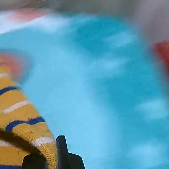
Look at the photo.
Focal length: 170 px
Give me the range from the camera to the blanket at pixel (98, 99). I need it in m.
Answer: approx. 0.215 m
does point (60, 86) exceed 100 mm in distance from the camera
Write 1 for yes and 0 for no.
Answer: 1
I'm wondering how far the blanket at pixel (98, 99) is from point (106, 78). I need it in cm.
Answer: approx. 4.1 cm
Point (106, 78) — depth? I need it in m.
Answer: approx. 0.243 m
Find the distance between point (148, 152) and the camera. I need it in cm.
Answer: approx. 18.8 cm
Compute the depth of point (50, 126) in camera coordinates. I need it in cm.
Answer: approx. 17.5 cm
